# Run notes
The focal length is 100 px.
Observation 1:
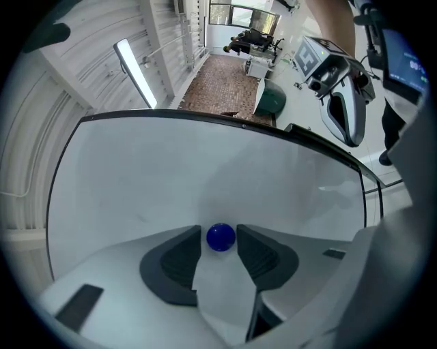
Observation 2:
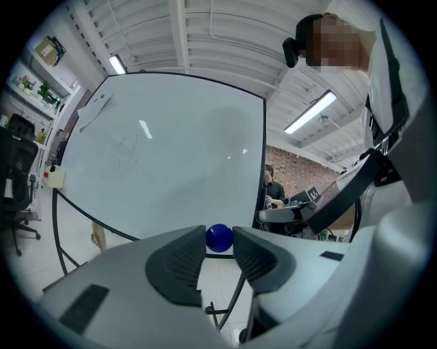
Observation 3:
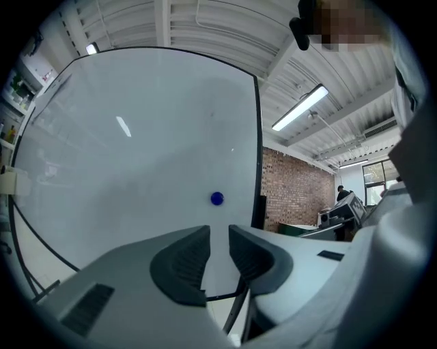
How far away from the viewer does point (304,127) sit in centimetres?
226.1 cm.
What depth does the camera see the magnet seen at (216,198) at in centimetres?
24.2 cm.
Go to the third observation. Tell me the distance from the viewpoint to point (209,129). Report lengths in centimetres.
27.3 cm.
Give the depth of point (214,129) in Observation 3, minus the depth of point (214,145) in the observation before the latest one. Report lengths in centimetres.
-19.1 cm.
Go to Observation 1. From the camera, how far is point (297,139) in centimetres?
15.3 cm.
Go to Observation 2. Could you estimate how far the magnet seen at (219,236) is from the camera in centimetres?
10.4 cm.
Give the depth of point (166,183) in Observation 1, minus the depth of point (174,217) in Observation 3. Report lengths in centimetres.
-8.8 cm.
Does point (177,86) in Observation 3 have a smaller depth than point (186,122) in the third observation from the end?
No.
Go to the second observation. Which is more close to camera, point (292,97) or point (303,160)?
Point (292,97).
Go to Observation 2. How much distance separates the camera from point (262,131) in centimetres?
53.9 cm.
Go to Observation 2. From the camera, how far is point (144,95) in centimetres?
43.7 cm.
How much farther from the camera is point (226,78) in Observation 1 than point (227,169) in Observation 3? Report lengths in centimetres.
275.6 cm.
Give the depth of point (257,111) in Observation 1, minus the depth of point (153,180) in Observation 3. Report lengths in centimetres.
236.3 cm.
